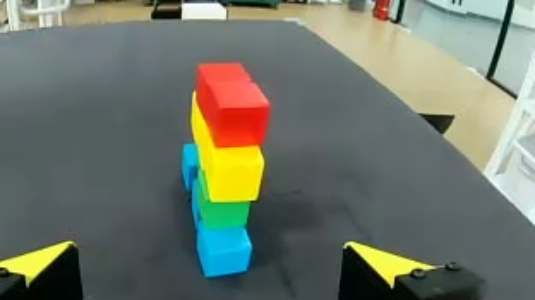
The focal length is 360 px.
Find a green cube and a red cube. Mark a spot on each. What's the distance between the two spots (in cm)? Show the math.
Green cube: at (218, 215), depth: about 22.8 cm
Red cube: at (234, 107), depth: about 20.5 cm
Offset across the image: about 6.9 cm
Depth offset = 22.8 - 20.5 = 2.3 cm
Total distance = sqrt(offset across the image^2 + depth offset^2) = sqrt(6.9^2 + 2.3^2) = 7.3 cm
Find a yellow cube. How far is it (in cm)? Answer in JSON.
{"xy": [234, 168], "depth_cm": 20.8}
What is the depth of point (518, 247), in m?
0.252
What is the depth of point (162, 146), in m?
0.362
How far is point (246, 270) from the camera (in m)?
0.240
